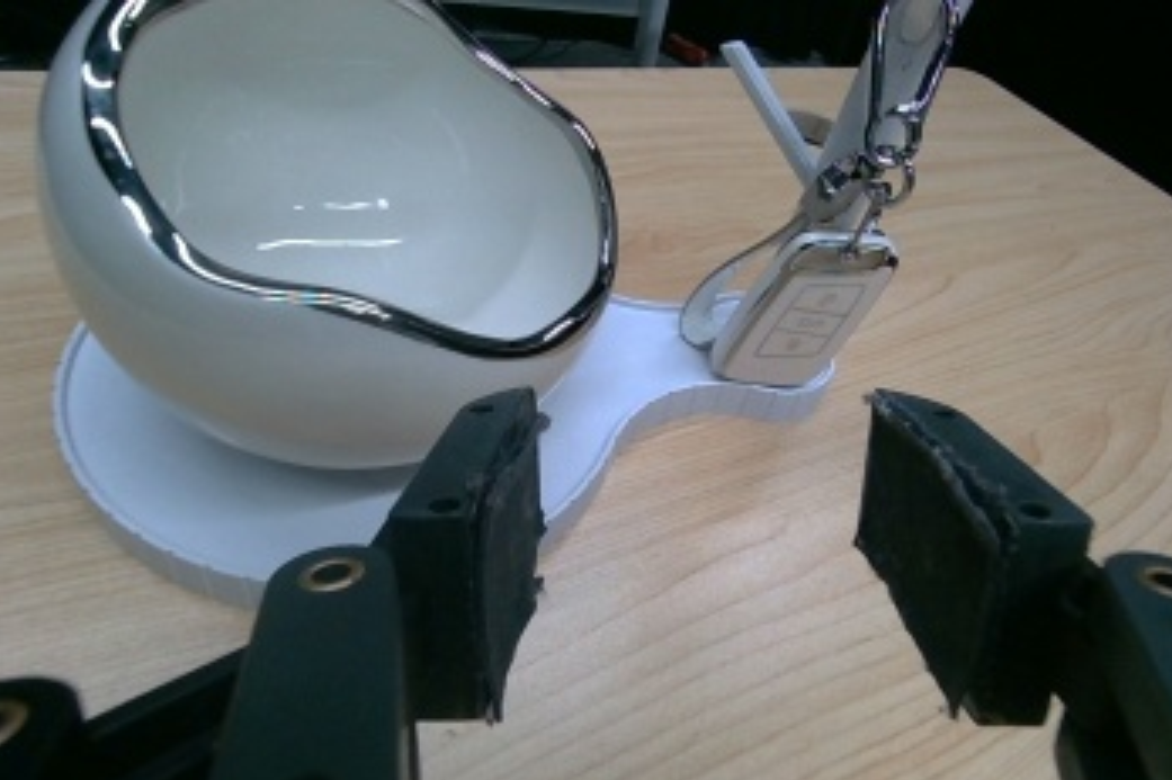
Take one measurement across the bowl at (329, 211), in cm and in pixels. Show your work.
Real size ~ 12.9 cm
Edge pixels: (48, 234), (613, 234)
Size in pixels = 613 - 48 = 565 px
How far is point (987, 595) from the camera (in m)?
0.071
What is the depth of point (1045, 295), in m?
0.389
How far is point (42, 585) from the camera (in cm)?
18.3
